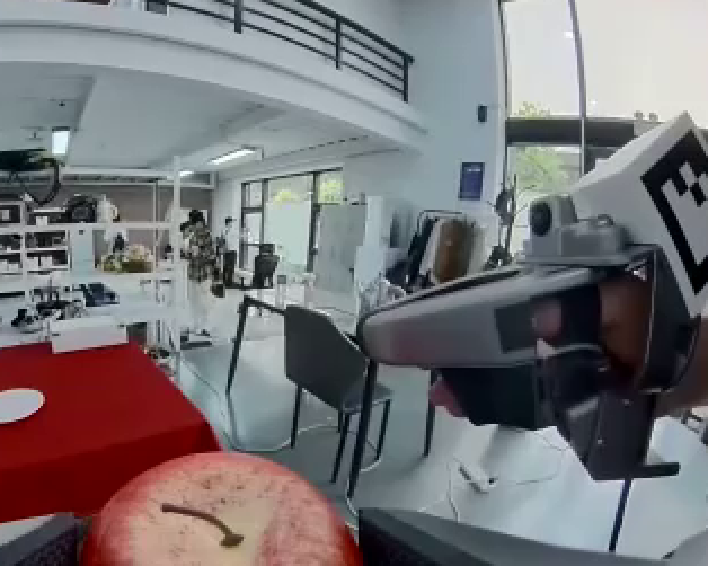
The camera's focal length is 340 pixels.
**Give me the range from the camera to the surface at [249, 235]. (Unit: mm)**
6077 millimeters

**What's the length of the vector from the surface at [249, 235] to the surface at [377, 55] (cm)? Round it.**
352 centimeters

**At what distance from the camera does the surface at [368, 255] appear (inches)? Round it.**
191 inches

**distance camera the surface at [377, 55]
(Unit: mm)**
4377 millimeters

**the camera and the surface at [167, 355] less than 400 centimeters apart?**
yes

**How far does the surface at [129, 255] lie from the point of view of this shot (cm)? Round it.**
233 centimeters

